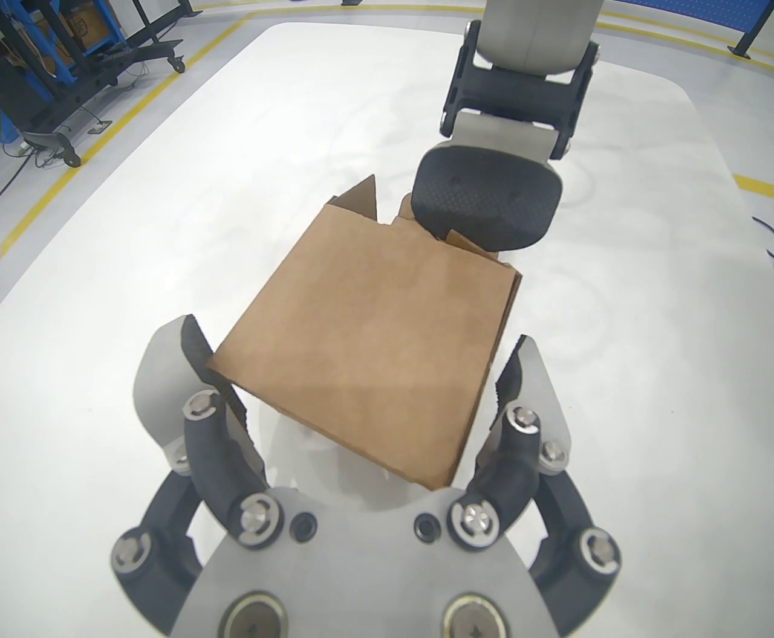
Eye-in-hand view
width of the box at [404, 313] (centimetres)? 8.2 centimeters
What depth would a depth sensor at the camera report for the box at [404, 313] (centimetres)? 10.2 centimeters
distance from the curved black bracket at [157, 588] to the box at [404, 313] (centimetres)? 9.4 centimeters
